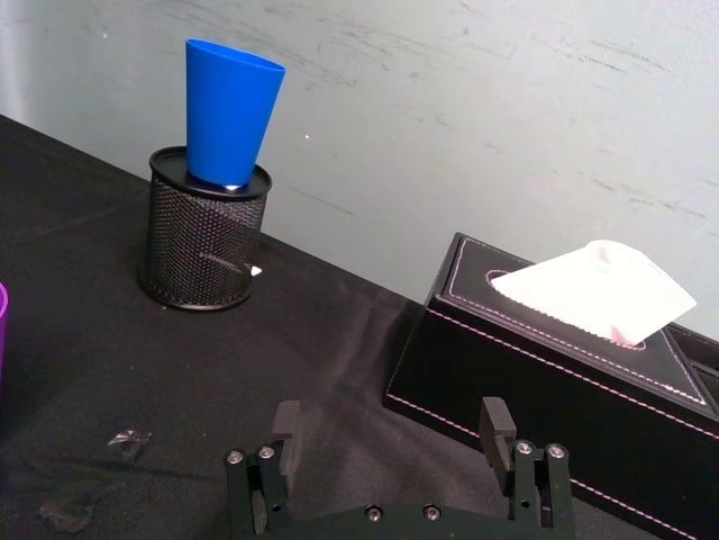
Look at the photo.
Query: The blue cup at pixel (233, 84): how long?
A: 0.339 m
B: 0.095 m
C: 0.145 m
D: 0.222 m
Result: B
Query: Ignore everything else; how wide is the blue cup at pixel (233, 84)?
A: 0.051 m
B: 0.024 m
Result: A
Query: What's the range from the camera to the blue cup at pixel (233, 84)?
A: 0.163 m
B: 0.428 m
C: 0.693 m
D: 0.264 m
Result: D
